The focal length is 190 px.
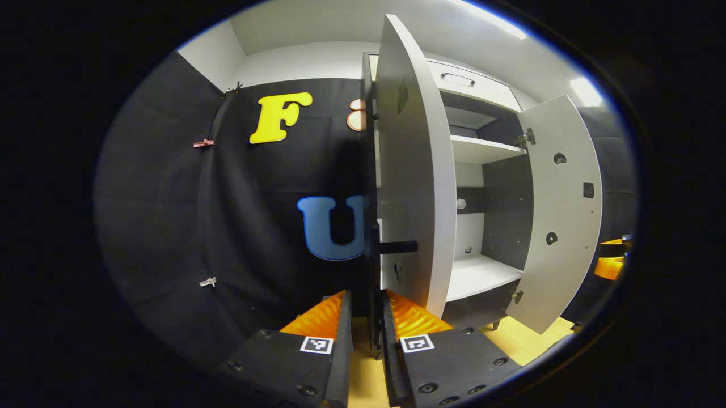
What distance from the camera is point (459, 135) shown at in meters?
0.639

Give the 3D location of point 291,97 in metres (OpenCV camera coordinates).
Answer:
(-0.348, -0.583, 0.652)

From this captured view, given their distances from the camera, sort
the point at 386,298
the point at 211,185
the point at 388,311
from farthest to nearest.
the point at 211,185 → the point at 386,298 → the point at 388,311

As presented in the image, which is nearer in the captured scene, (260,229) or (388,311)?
(388,311)

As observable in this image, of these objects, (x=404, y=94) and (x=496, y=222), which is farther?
(x=496, y=222)

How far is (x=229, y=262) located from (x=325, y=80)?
3.538 ft

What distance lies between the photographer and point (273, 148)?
647 millimetres

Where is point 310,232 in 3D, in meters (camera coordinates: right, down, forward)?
(-0.221, 0.111, 0.692)

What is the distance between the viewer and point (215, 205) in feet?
1.902

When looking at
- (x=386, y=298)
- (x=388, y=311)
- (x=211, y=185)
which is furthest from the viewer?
(x=211, y=185)

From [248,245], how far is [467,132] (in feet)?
3.511

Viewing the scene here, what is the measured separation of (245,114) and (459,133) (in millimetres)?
954

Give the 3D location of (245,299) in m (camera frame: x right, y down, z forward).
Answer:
(-0.575, 0.494, 0.618)

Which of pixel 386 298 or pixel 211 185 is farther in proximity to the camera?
pixel 211 185

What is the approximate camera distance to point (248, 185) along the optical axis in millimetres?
626

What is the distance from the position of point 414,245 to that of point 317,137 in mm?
704

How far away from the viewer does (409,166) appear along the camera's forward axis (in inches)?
5.57

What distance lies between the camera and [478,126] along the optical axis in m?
0.586

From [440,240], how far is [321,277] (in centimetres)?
72.4

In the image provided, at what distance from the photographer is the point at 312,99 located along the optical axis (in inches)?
26.59

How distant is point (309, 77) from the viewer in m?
0.683

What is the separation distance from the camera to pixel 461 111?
1.562 ft

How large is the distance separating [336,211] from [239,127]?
24.73 inches
